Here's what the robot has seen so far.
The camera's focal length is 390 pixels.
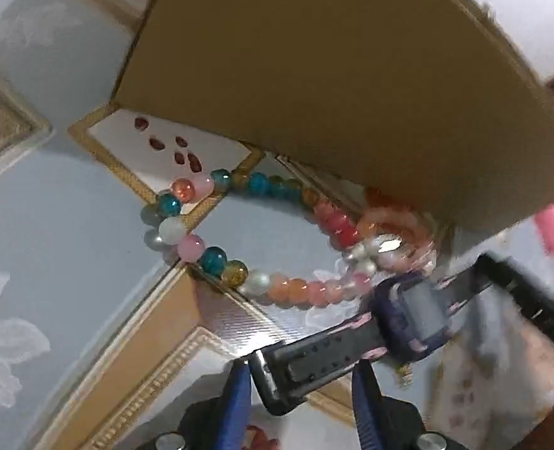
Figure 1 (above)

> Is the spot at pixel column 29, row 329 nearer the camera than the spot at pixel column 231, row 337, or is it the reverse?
the spot at pixel column 29, row 329
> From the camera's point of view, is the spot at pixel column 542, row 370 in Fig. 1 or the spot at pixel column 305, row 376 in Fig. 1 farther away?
The spot at pixel column 542, row 370 in Fig. 1 is deeper.
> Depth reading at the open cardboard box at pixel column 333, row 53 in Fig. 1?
Looks like 140 mm.
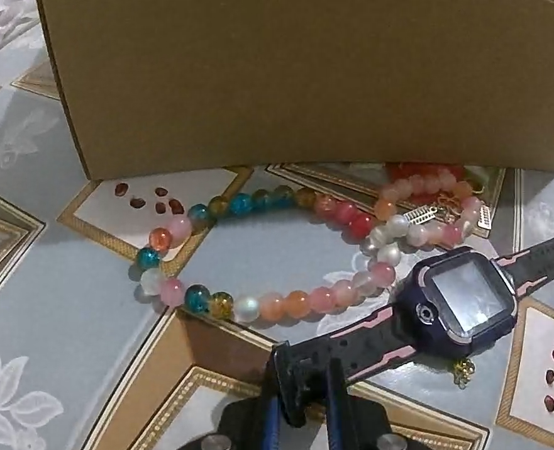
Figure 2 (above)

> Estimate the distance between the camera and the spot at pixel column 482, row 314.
Roughly 130 mm from the viewpoint.
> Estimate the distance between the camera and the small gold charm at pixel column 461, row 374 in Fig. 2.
The camera is 131 mm from the small gold charm at pixel column 461, row 374 in Fig. 2.
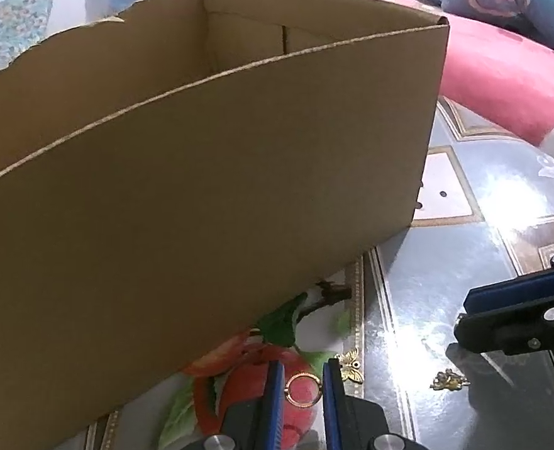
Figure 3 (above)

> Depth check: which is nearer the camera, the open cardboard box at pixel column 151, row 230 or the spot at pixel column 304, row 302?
It's the open cardboard box at pixel column 151, row 230.
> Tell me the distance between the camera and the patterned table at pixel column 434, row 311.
About 164 mm.
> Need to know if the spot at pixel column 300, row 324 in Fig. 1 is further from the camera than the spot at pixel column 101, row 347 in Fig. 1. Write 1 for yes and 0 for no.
1
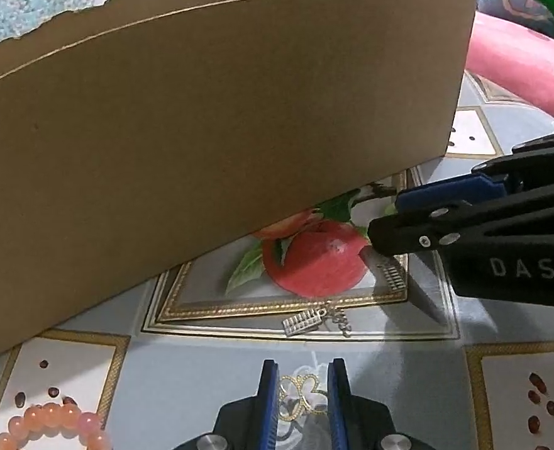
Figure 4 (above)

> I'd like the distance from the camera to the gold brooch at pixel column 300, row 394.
I'd say 130 mm.
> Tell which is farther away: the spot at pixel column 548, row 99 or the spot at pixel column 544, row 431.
The spot at pixel column 548, row 99, I'd say.
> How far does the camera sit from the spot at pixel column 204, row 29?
It's roughly 116 mm from the lens.
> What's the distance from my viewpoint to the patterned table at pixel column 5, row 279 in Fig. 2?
Looks like 137 mm.
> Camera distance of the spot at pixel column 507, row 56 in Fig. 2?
About 139 mm.
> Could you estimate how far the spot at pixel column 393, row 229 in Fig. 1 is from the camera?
Looks like 208 mm.
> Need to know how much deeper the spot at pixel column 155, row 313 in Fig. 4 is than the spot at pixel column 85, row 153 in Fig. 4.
41 mm.
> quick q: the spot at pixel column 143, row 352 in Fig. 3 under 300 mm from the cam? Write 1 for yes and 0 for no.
1
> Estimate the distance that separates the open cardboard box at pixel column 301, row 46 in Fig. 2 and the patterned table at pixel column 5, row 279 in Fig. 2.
Roughly 153 mm.
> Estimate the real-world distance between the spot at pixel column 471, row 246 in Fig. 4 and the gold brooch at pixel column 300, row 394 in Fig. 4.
About 81 mm.
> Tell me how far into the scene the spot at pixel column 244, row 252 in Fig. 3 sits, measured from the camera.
I'd estimate 132 mm.
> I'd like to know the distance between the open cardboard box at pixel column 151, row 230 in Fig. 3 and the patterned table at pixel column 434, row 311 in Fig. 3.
That's roughly 129 mm.
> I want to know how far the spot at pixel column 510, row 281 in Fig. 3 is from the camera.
Estimated at 139 mm.
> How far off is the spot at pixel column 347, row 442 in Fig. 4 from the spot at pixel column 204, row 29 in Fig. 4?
~127 mm
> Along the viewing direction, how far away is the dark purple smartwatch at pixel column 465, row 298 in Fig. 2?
Roughly 134 mm from the viewpoint.
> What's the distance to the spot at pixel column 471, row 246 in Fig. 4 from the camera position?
Estimated at 91 mm.
